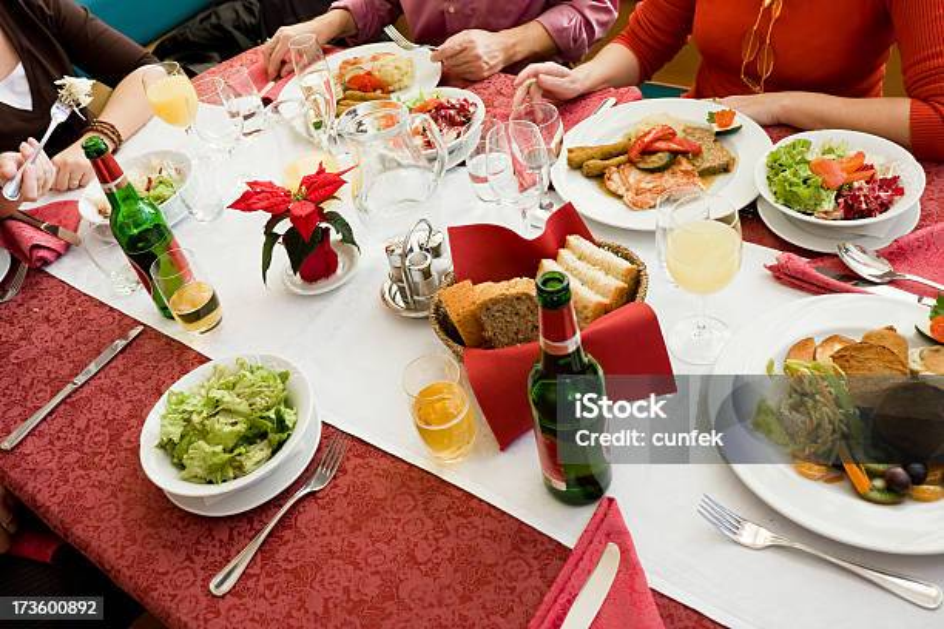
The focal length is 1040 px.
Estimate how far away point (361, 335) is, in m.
1.192
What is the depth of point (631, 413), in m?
1.022
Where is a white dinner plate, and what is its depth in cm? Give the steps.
Pixel: (782, 477)
Edge pixels: (788, 304), (869, 548)
Size in pixels = sqrt((869 - 788)**2 + (548 - 304)**2) = 257 px
Actual size ~ 22.3 cm
Distance from the camera = focal length * actual size / size in pixels = 1040 * 22.3 / 257 = 90.2 cm
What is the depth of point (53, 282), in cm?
138.4
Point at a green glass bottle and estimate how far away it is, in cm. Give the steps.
Pixel: (565, 386)
Edge pixels: (549, 272), (577, 503)
Size in pixels = sqrt((577 - 549)**2 + (503 - 272)**2) = 233 px
Actual size ~ 19.9 cm
Distance from the camera = focal length * actual size / size in pixels = 1040 * 19.9 / 233 = 88.8 cm
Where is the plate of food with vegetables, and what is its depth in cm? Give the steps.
Pixel: (844, 421)
Edge pixels: (792, 304), (906, 554)
Size in pixels = sqrt((906 - 792)**2 + (554 - 304)**2) = 275 px
Actual size ~ 24.2 cm
Distance from the camera = focal length * actual size / size in pixels = 1040 * 24.2 / 275 = 91.5 cm
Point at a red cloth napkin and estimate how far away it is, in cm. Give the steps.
Pixel: (511, 364)
Edge pixels: (452, 228), (622, 398)
Size in pixels = sqrt((622 - 452)**2 + (398 - 228)**2) = 240 px
Actual size ~ 22.9 cm
Distance from the camera = focal length * actual size / size in pixels = 1040 * 22.9 / 240 = 99.2 cm
